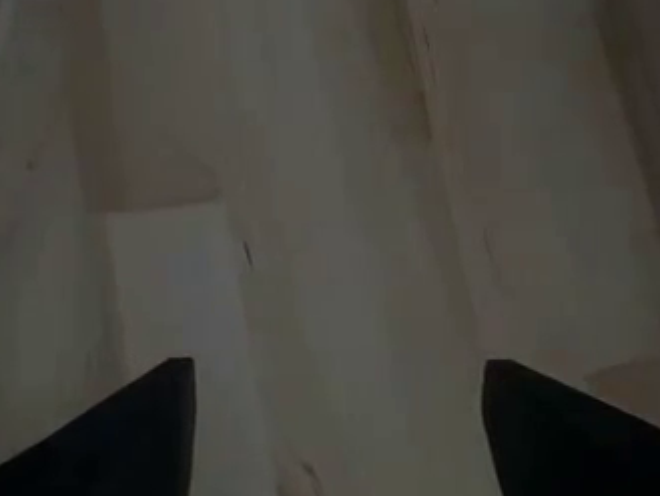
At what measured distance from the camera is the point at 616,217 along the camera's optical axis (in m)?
0.30

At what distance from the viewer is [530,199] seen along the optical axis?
11.10 inches

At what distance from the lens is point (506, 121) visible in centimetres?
28.8

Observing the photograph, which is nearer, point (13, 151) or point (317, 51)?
point (13, 151)

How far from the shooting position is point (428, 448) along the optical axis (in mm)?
232

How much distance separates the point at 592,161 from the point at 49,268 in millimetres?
235

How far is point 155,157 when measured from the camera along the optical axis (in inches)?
8.64

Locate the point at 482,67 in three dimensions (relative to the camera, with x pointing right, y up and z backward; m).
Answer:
(0.066, 0.078, -0.291)

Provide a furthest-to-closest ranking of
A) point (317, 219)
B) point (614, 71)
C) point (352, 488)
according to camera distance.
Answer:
point (614, 71), point (317, 219), point (352, 488)

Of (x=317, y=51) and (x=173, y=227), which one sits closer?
(x=173, y=227)

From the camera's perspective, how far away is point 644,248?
11.87 inches

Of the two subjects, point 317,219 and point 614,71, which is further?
point 614,71

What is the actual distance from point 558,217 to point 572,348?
0.183 ft

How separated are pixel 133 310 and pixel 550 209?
0.591 ft

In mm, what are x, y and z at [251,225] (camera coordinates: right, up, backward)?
(-28, 8, -227)

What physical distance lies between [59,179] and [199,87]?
2.41 inches

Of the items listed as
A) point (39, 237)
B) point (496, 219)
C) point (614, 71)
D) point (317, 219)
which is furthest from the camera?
point (614, 71)

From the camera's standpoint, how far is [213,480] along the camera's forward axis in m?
0.20

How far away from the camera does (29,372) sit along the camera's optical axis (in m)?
0.19

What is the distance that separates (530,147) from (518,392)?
0.705 feet

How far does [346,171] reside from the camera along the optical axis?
0.816 feet

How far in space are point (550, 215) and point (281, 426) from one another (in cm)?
14.9

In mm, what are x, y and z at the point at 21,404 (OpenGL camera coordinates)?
(-90, -46, -183)
